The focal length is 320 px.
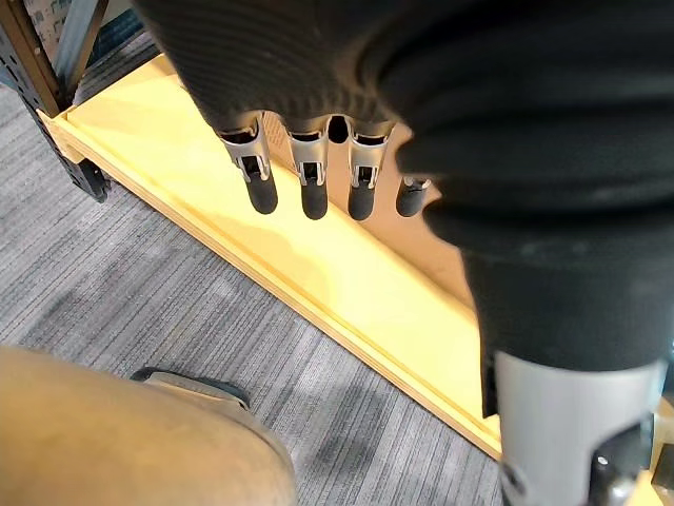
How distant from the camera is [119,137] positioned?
38.4cm

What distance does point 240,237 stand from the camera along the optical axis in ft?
1.38

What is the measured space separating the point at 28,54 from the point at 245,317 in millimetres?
425

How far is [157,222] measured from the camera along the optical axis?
1.835 ft

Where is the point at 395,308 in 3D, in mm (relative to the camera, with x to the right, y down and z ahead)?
(74, 70, 480)

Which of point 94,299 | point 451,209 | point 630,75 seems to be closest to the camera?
point 630,75

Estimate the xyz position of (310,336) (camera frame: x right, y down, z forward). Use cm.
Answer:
(-6.9, 14.2, 60.2)

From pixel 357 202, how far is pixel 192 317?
1.541 ft

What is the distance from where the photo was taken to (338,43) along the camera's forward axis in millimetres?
60

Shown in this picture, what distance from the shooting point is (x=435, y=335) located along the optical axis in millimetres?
493

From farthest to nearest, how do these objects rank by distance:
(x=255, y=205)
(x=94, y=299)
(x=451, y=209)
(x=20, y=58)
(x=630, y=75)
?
(x=94, y=299) → (x=20, y=58) → (x=255, y=205) → (x=451, y=209) → (x=630, y=75)

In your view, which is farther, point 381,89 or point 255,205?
point 255,205

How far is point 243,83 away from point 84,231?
594 mm

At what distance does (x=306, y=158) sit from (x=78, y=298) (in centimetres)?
53.6

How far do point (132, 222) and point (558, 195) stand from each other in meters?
0.64

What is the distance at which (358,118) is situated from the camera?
0.09 metres

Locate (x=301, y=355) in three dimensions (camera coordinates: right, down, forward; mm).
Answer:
(-83, 174, 589)

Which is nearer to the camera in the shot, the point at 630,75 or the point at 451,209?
the point at 630,75

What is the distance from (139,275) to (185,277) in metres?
0.07

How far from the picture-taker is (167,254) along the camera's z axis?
1.814 feet

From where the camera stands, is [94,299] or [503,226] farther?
[94,299]

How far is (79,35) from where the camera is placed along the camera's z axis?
1.135ft

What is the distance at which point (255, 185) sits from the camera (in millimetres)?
151
